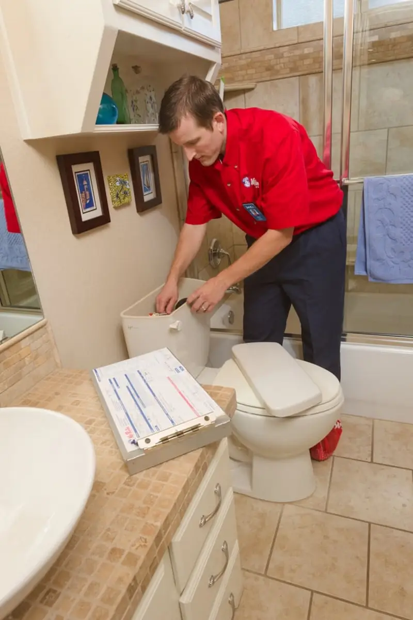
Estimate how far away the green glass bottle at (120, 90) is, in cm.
138.6
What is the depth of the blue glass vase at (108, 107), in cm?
126.3
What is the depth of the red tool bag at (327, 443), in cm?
167.0
